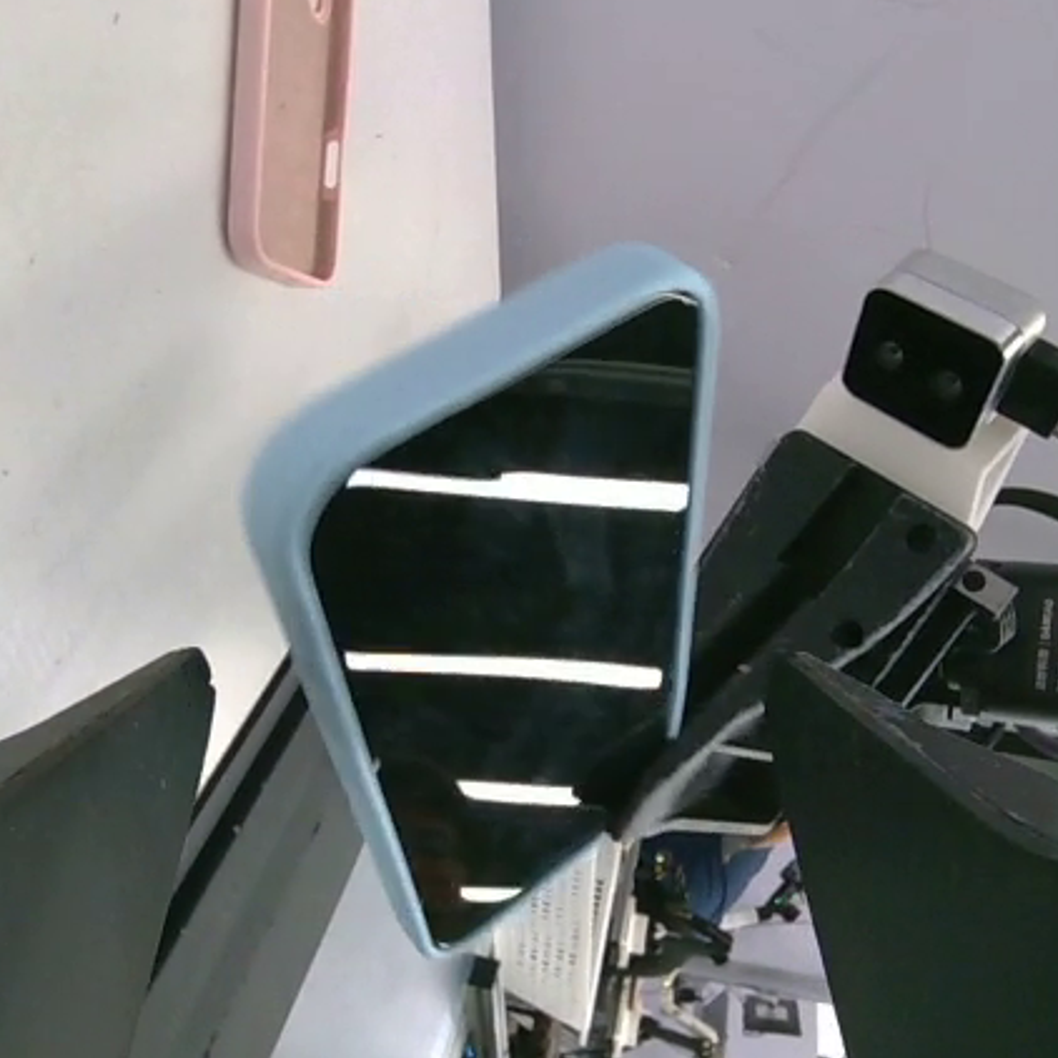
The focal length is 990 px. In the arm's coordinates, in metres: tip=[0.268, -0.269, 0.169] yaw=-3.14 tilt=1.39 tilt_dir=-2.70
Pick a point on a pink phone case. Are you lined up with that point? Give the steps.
Pink phone case: pixel (294, 16)
Where the gripper would land if lowered vertically: (454, 667)
Offset right in the image ≈ 0.274 m (measured parallel to the ground, though from here the point appears left of the landing spot)
Offset up in the image ≈ 0.103 m
Image right, in the arm's axes = (cos(yaw), sin(yaw)) = (cos(-3.14), sin(-3.14)) = (-1.000, -0.002)
Image up, in the arm's axes = (-sin(yaw), cos(yaw)) = (0.002, -1.000)
Move = offset right × image right + offset up × image up = 0.274 × (-1.000, -0.002) + 0.103 × (0.002, -1.000) = (-0.274, -0.104) m
Goal = tip + move = (0.268, -0.269) + (-0.274, -0.104) = (-0.006, -0.373) m
Length of the move = √((-0.274)² + (-0.104)²) = 0.293 m
Lined up (within 0.02 m)? 0.293 ≥ 0.02, so no
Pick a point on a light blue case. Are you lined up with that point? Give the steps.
Light blue case: pixel (344, 429)
Where the gripper would land if lowered vertically: (454, 667)
Offset right in the image ≈ -0.019 m
Offset up in the image ≈ 0.043 m
Image right, in the arm's axes = (cos(yaw), sin(yaw)) = (cos(-3.14), sin(-3.14)) = (-1.000, -0.002)
Image up, in the arm's axes = (-sin(yaw), cos(yaw)) = (0.002, -1.000)
Move = offset right × image right + offset up × image up = -0.019 × (-1.000, -0.002) + 0.043 × (0.002, -1.000) = (0.019, -0.043) m
Goal = tip + move = (0.268, -0.269) + (0.019, -0.043) = (0.287, -0.312) m
Length of the move = √(0.019² + (-0.043)²) = 0.047 m
Lined up (within 0.02 m)? 0.047 ≥ 0.02, so no
